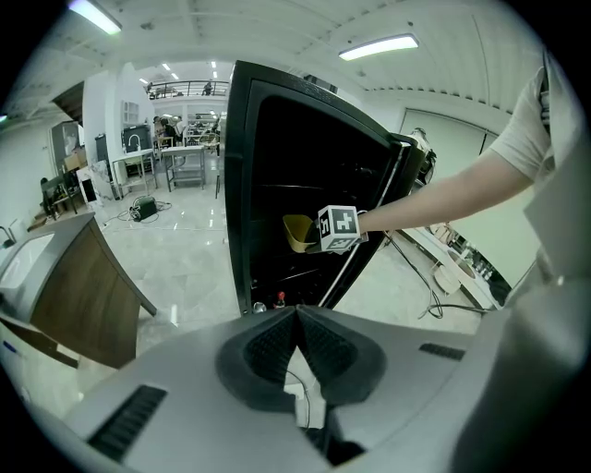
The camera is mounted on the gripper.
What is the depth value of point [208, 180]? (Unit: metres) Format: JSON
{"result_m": 2.627}
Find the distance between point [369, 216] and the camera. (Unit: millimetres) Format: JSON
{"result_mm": 267}
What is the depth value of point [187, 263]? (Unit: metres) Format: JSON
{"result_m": 1.057}
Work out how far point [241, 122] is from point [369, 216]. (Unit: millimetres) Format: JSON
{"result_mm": 271}
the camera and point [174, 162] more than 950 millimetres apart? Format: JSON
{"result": true}
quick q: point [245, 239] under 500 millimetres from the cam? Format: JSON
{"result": true}
